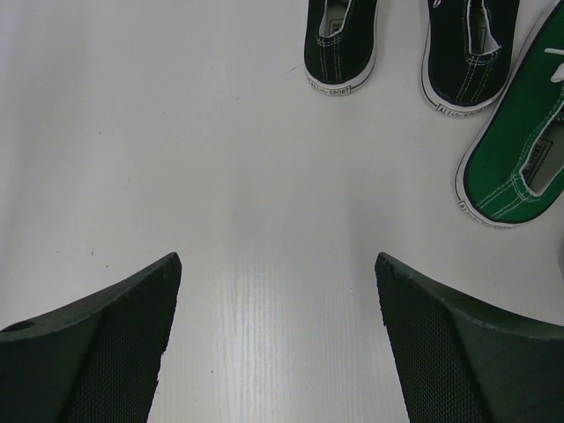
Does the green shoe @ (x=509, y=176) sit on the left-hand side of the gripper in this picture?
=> no
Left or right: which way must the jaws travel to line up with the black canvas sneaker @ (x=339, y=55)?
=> right
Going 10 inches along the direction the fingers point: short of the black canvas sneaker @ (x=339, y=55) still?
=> no
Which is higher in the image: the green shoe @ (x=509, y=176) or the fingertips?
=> the green shoe @ (x=509, y=176)
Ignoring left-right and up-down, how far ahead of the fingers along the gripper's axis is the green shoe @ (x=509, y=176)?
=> 0.070 metres
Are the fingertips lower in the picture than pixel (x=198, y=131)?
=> yes
